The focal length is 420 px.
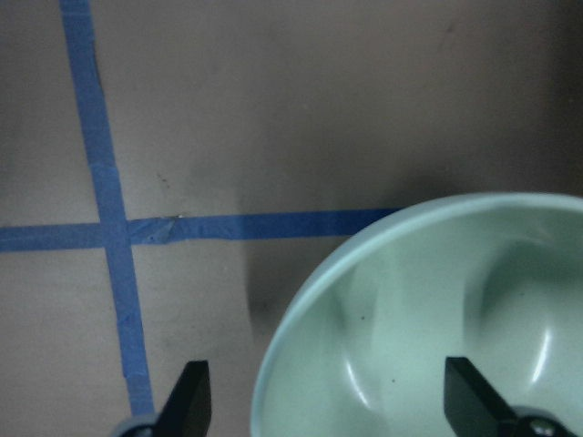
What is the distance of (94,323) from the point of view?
0.17 meters

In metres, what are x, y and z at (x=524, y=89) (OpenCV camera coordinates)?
(0.081, -0.045, 0.148)

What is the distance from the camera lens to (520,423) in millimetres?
106

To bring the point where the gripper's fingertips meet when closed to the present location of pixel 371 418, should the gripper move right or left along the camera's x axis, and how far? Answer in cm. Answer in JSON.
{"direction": "right", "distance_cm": 2.0}

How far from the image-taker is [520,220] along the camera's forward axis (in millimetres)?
137

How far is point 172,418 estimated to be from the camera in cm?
11.2

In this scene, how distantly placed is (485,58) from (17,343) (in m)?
0.21

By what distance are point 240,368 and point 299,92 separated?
4.48 inches

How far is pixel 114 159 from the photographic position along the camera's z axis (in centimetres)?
15.5

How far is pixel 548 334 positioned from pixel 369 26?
0.13m

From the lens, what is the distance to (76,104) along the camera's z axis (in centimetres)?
14.9

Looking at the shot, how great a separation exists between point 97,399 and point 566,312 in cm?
19.1

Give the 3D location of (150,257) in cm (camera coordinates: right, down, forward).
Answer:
(-5.5, 1.5, 16.5)

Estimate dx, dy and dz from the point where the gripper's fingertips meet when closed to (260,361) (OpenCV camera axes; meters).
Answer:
(-0.025, 0.002, 0.017)

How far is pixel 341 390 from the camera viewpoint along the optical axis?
0.17 m

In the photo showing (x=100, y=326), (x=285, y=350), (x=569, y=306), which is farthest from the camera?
(x=100, y=326)

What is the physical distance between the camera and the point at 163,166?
155 millimetres

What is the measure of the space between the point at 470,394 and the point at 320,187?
0.08m

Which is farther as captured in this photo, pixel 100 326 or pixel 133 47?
pixel 100 326

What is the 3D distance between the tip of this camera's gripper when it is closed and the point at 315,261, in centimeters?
4.1

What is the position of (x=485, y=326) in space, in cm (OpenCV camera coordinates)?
(7.5, 4.2, 16.6)

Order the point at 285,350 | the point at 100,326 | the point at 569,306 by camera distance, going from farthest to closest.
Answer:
the point at 100,326 > the point at 569,306 > the point at 285,350

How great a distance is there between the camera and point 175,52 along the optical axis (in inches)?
5.70

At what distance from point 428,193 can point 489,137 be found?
29mm

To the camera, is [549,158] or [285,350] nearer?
[285,350]

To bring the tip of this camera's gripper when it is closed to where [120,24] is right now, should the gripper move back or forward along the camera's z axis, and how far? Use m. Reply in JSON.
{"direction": "back", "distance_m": 0.018}

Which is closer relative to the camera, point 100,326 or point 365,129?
point 365,129
